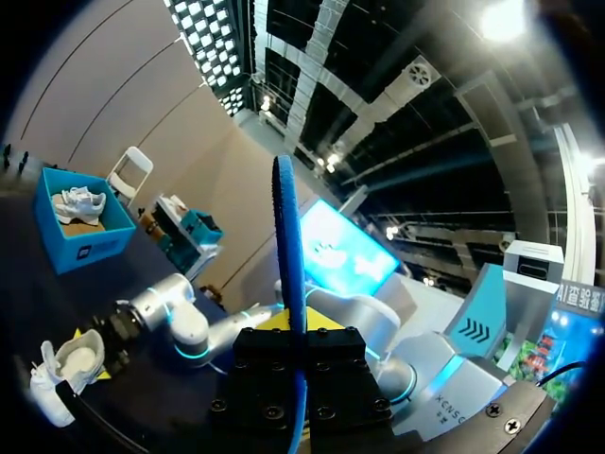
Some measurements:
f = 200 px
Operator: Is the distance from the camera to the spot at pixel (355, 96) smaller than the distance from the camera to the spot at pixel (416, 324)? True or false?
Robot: false
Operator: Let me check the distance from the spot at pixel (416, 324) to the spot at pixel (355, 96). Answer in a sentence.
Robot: They're about 567 centimetres apart.
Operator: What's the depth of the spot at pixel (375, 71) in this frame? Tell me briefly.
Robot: About 353 centimetres from the camera.
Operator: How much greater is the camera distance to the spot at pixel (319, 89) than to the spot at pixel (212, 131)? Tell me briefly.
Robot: Roughly 333 centimetres.
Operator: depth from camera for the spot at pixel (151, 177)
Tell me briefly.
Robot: Somewhere near 197 centimetres.
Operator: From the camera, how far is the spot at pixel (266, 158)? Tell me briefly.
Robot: Depth: 234 centimetres.
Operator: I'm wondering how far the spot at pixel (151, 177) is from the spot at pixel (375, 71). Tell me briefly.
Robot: Just about 524 centimetres.
